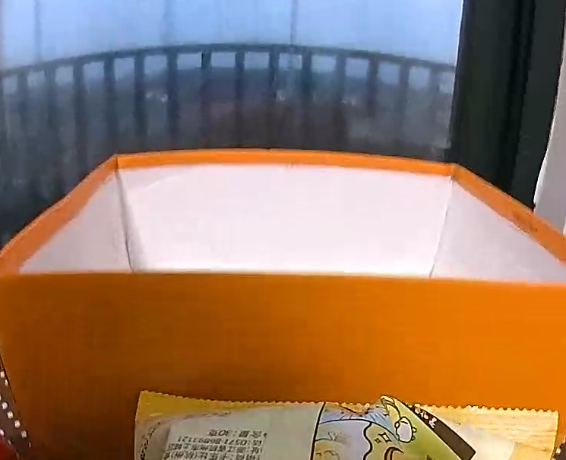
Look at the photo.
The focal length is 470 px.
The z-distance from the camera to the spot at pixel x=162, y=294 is 0.160 m.
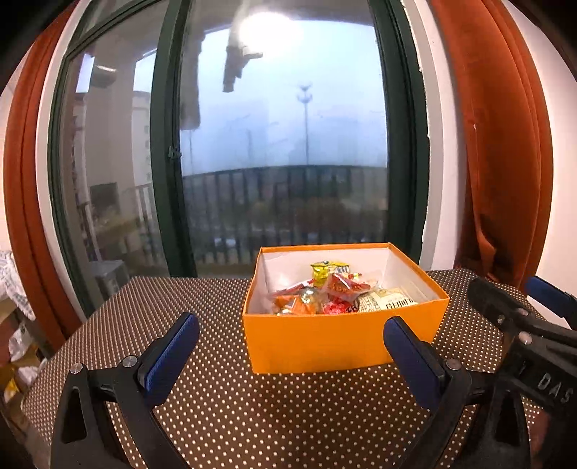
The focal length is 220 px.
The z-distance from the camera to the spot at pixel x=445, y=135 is 0.453 m.
